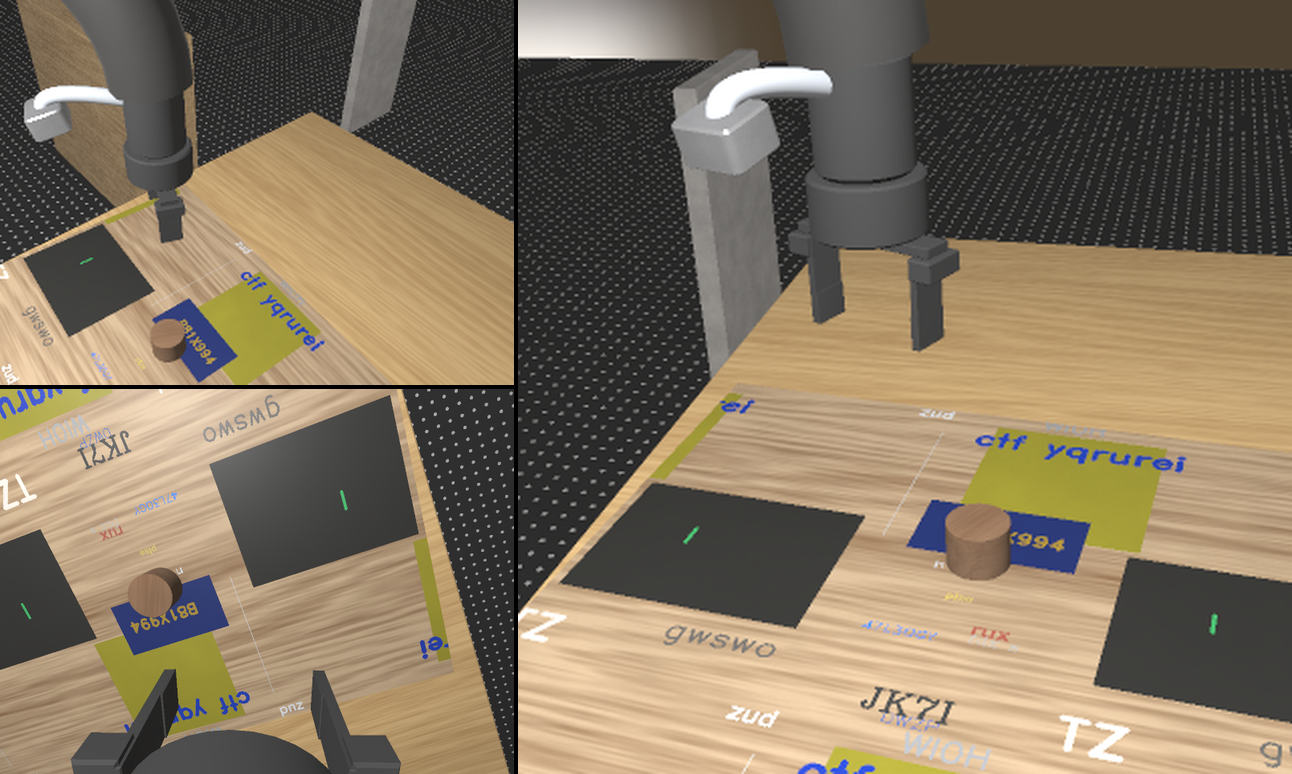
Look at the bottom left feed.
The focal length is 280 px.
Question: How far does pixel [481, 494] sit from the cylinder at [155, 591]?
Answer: ~116.1 cm

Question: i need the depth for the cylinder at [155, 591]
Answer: ~21.8 cm

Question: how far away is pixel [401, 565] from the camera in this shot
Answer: ~23.4 cm

